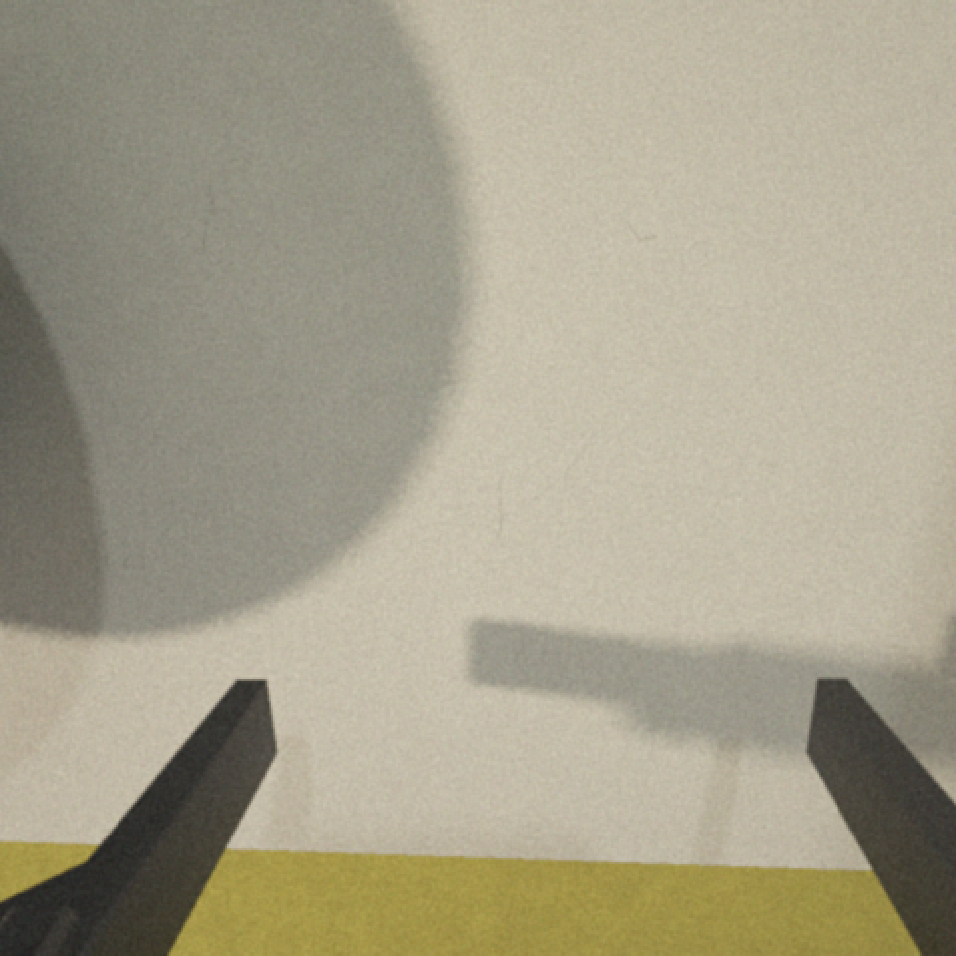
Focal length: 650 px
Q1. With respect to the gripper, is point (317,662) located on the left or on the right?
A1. left

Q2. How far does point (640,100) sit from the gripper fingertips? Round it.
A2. approx. 11 cm

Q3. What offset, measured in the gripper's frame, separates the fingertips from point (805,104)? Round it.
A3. right: 5 cm / up: 10 cm / forward: 4 cm

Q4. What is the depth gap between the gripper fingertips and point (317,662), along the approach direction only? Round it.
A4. approx. 3 cm

